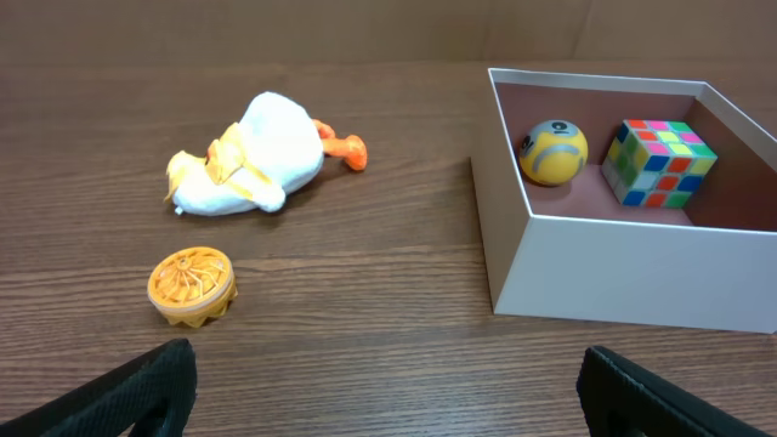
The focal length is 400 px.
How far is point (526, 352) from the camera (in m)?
0.249
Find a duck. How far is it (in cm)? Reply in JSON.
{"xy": [260, 163], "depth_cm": 30.2}
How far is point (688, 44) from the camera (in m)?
0.617
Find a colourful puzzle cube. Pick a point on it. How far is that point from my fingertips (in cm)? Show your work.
Where the fingertips would meet: at (386, 359), depth ≈ 9.5 cm
Colourful puzzle cube: at (659, 162), depth ≈ 32.3 cm
Ahead = object depth - fingertip depth = 32.3 - 9.5 = 22.8 cm
Right of the fingertips ≈ 22.4 cm
Down from the fingertips ≈ -8.2 cm
Straight-line distance = sqrt(ahead^2 + right^2 + down^2) = sqrt(22.8^2 + 22.4^2 + (-8.2)^2) = 33.0 cm
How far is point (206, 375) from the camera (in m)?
0.230
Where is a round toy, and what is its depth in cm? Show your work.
Position in the image: (554, 146)
Opposite edges: (529, 177), (577, 129)
Size in pixels = sqrt((577 - 529)^2 + (177 - 129)^2) = 68 px
Actual size ≈ 5.6 cm
Depth = focal length * actual size / size in pixels = 400 * 5.6 / 68 = 32.9 cm
